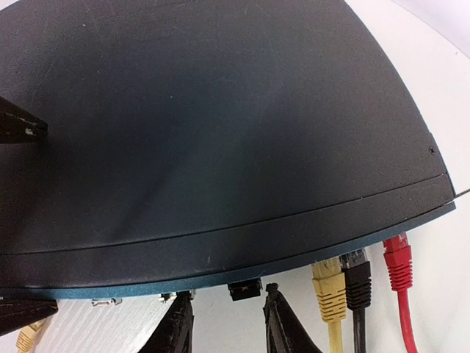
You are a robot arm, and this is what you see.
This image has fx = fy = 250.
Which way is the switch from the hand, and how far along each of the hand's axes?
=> left by 0.1 inches, up by 2.1 inches, forward by 1.5 inches
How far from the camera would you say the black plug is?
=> 3.9 inches
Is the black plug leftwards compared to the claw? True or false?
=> false
